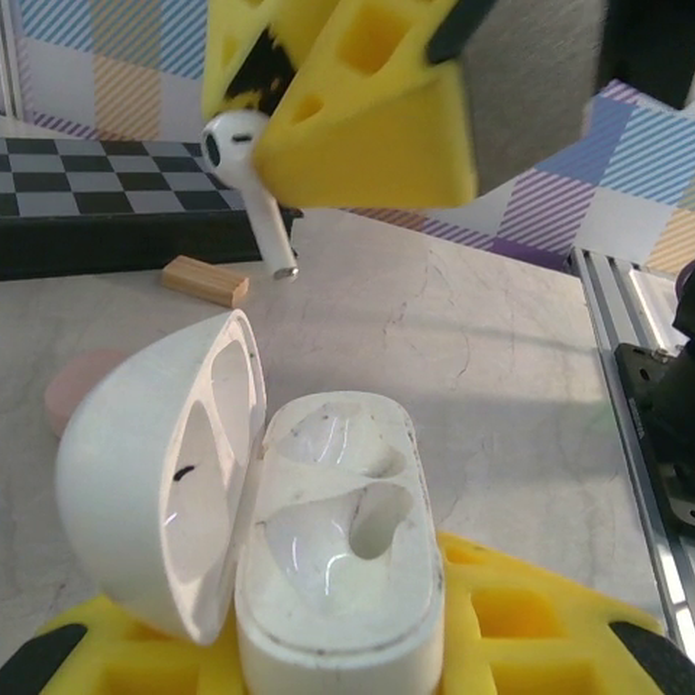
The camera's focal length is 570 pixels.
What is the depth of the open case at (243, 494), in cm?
5.7
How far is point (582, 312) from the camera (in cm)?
54.4
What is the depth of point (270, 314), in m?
0.438
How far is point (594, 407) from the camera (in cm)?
42.1
